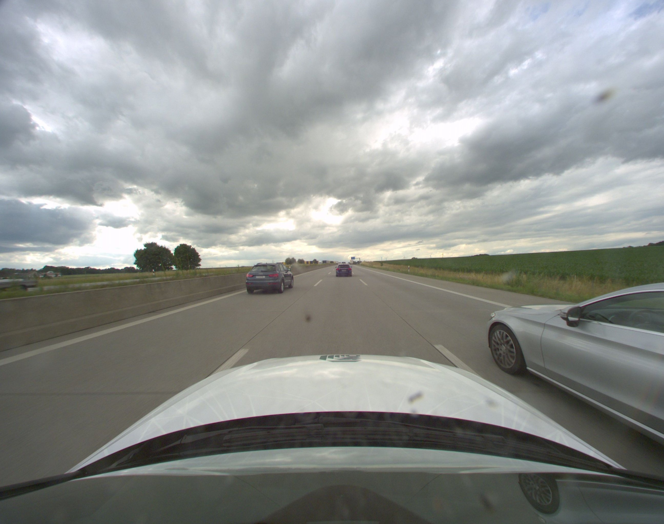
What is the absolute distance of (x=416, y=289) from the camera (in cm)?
1349

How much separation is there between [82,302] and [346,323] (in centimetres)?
643

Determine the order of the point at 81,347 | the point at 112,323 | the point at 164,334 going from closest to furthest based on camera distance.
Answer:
1. the point at 81,347
2. the point at 164,334
3. the point at 112,323

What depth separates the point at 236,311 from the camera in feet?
26.0

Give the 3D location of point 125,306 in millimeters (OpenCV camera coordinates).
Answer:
(-6087, 1309, 7149)

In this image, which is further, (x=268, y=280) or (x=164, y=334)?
(x=268, y=280)

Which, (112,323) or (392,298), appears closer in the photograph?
(112,323)

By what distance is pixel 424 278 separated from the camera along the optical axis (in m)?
22.6

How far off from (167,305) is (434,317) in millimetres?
8860

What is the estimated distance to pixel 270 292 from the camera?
35.3 feet

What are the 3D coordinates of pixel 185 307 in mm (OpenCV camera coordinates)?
(-5330, 1643, 8731)

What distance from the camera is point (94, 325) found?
617 centimetres

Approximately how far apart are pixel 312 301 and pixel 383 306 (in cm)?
282

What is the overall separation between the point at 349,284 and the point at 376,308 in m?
9.24

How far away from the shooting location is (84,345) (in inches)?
186

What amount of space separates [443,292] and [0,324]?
45.0 ft

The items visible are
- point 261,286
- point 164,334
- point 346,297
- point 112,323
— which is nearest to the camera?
point 164,334

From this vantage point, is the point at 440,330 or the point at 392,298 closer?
the point at 440,330

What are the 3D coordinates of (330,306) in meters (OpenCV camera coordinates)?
(-0.21, 1.59, 8.64)

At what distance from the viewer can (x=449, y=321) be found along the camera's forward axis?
6217 millimetres

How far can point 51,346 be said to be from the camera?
15.4ft

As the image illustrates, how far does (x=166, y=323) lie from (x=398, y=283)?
13.9 metres

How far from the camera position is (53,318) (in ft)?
17.6
